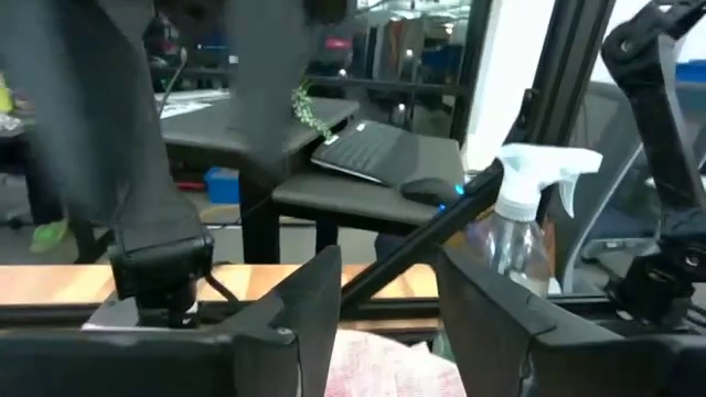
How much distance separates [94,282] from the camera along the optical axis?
1.556ft

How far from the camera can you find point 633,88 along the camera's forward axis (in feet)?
1.333

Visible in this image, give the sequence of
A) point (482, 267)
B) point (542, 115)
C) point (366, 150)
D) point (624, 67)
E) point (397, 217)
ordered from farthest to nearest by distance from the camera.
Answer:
point (366, 150) → point (397, 217) → point (624, 67) → point (542, 115) → point (482, 267)

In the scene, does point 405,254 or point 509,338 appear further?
point 405,254

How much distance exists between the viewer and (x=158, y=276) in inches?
12.21

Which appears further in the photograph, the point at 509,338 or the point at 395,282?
the point at 395,282

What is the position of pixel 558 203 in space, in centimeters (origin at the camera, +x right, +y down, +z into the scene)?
(17.5, 0.1, 30.6)

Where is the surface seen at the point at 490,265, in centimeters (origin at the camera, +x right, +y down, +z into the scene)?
(12.3, 5.8, 32.7)

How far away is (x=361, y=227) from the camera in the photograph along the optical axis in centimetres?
60.5

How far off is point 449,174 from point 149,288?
1.902ft

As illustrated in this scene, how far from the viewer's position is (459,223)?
0.342 m

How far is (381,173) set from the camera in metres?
0.686

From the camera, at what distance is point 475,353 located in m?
0.081

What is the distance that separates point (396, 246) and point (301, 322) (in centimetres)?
30.8

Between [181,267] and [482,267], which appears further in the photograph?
[181,267]

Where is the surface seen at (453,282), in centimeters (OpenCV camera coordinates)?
(2.6, 2.1, 9.5)

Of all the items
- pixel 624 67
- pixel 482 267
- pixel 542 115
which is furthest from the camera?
pixel 624 67

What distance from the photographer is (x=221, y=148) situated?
0.626 meters

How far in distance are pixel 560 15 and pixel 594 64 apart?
48 millimetres

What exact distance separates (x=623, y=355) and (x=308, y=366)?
45 millimetres

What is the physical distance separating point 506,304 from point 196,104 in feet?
3.021

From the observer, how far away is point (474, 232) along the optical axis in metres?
0.332

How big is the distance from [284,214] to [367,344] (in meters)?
0.422
